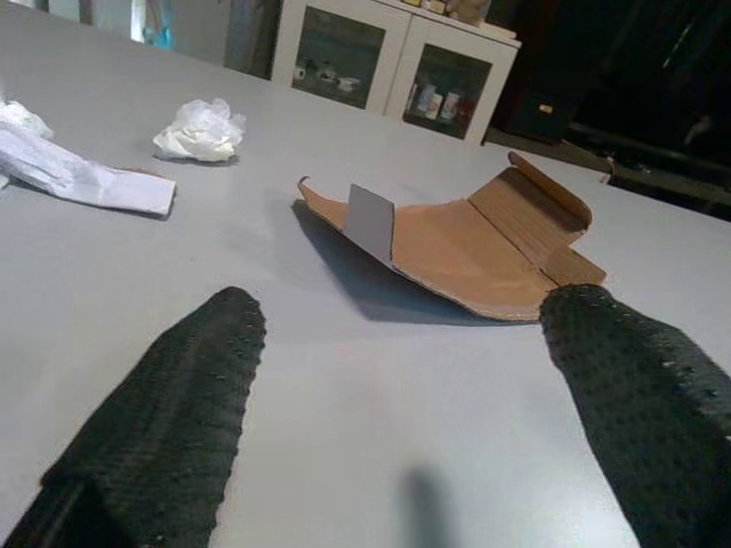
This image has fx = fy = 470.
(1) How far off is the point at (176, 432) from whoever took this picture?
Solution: About 0.061 m
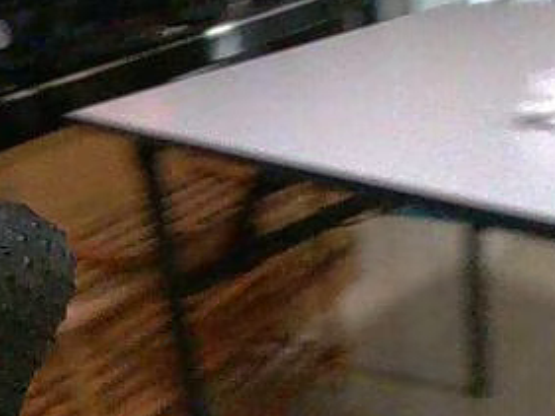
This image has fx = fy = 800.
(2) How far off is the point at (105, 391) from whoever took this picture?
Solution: About 1.004 m
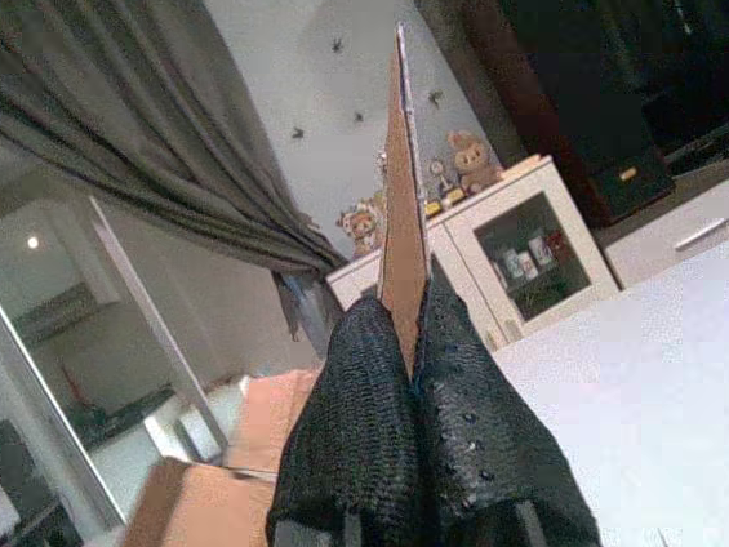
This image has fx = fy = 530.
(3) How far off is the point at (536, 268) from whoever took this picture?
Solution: About 1.344 m
